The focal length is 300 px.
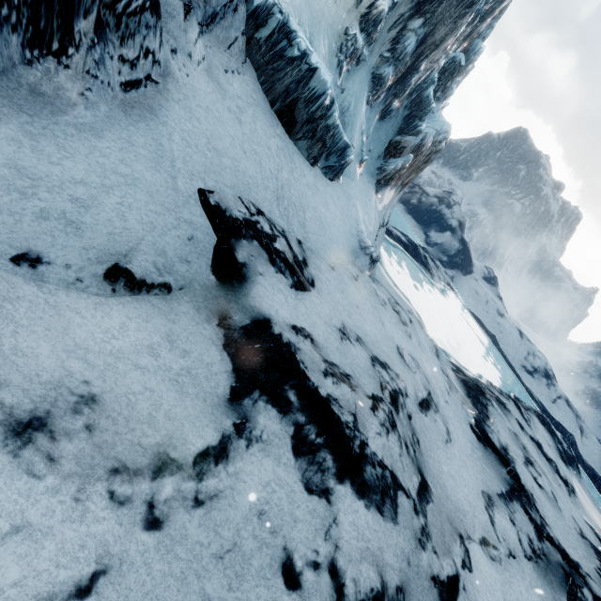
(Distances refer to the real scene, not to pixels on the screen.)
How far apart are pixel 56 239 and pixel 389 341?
277 inches

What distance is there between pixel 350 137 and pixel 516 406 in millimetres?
16422

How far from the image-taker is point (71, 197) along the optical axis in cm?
311

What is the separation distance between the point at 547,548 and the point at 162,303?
9944 mm

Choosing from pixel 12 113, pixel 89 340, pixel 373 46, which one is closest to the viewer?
pixel 89 340

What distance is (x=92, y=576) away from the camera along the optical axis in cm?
187

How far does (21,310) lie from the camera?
246cm

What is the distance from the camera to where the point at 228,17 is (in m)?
5.75

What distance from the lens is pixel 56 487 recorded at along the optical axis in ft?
6.43

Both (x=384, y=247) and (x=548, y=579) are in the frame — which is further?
(x=384, y=247)

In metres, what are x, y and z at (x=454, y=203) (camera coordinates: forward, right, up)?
(40.53, 20.84, 13.11)

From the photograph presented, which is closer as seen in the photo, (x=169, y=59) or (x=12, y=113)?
(x=12, y=113)

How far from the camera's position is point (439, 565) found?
413 centimetres

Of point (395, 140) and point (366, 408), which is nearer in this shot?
point (366, 408)

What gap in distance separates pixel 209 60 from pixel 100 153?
3578 mm

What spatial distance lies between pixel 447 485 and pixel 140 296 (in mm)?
6445

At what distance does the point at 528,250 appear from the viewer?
77.0 meters

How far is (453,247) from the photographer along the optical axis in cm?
3775

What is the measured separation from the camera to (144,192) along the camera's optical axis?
12.2 ft

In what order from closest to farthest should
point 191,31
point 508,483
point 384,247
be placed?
point 191,31 → point 508,483 → point 384,247

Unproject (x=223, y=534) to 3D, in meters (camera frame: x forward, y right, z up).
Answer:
(2.47, -0.64, -1.92)

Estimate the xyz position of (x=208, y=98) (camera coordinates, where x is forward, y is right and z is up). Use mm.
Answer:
(5211, -1604, 3509)

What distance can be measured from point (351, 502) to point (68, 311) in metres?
3.58
